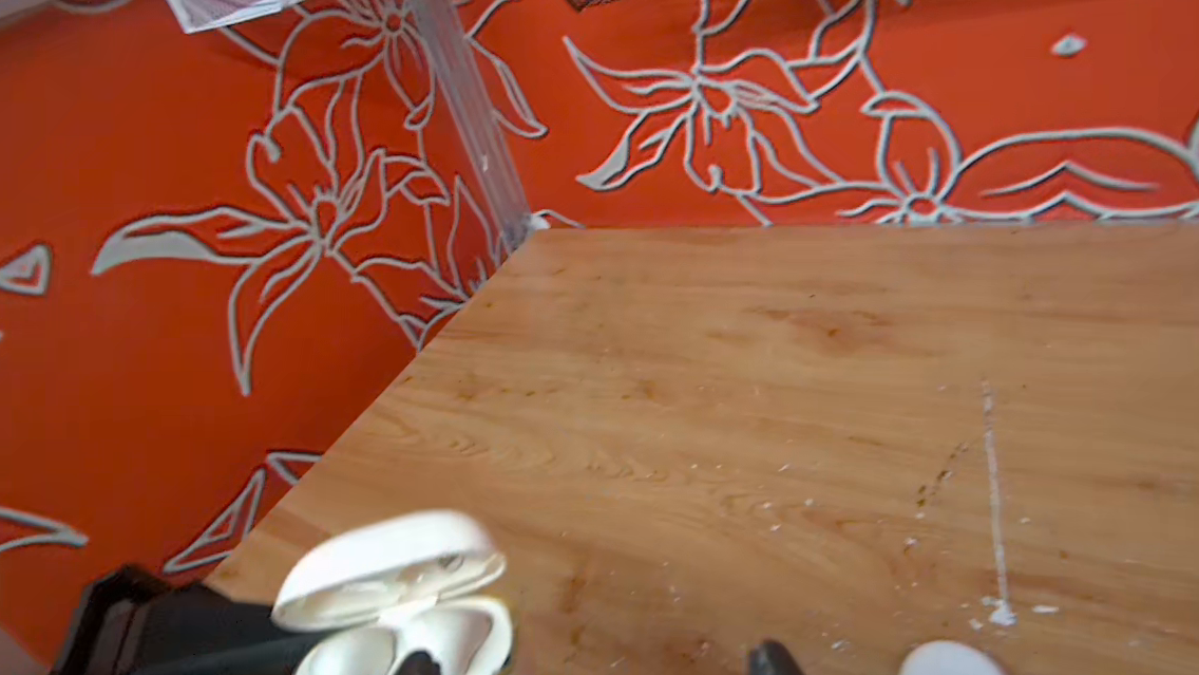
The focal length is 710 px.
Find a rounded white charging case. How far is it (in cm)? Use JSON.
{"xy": [383, 583], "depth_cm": 16.2}
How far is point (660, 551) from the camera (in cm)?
46.5
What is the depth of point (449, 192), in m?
0.892
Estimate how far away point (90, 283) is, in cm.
56.9
